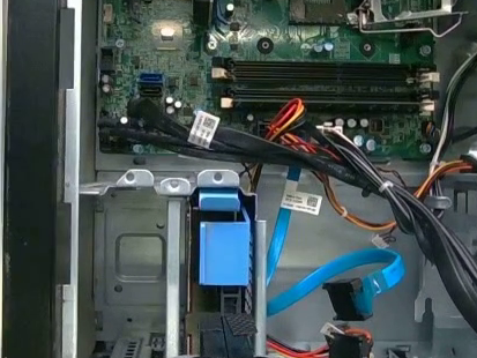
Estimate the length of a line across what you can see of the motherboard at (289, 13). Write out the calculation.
Actual span ≈ 22.0 cm
Edges: (102, 9), (415, 17)
Span in pixels = √((415 - 102)² + (17 - 9)²) = 313 px
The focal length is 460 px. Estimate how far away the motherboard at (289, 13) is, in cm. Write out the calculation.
Distance from the camera = focal length · actual span / span in pixels = 460 · 22.0 / 313 = 32.3 cm
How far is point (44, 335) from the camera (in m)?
0.17
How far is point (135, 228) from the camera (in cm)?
34.2
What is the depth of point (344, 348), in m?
0.18
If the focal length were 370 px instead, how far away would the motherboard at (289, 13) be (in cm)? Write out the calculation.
Distance from the camera = focal length · actual span / span in pixels = 370 · 22.0 / 313 = 26.0 cm
